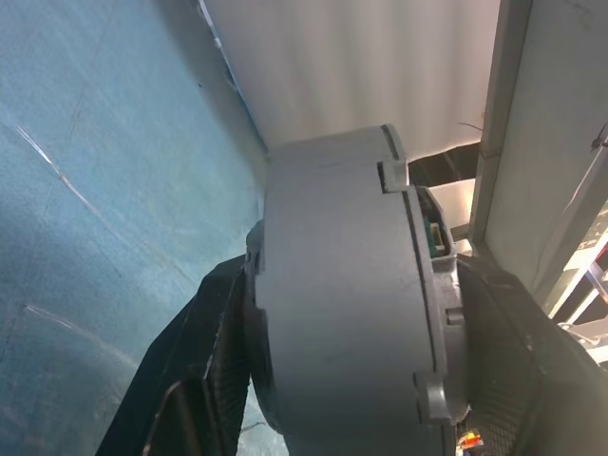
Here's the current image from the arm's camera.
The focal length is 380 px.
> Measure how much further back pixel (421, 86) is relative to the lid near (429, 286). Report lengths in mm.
614 millimetres
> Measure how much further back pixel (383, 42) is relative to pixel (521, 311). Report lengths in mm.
538 millimetres
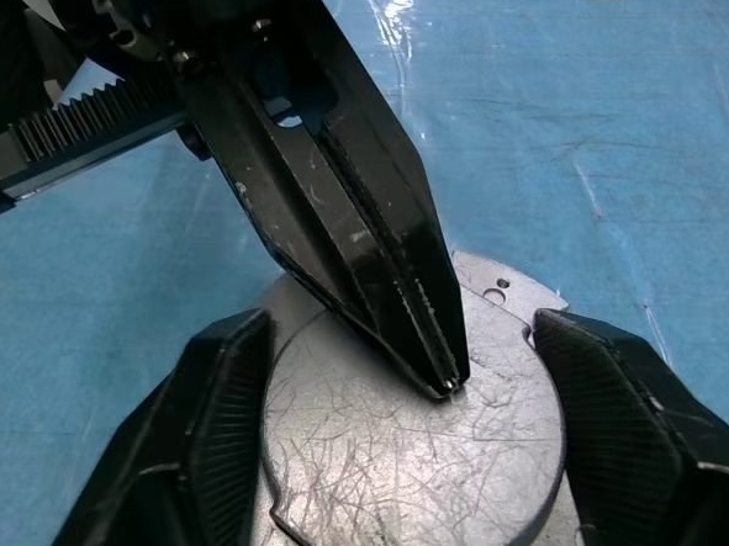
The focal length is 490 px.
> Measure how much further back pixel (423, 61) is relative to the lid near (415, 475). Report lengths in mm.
179 millimetres
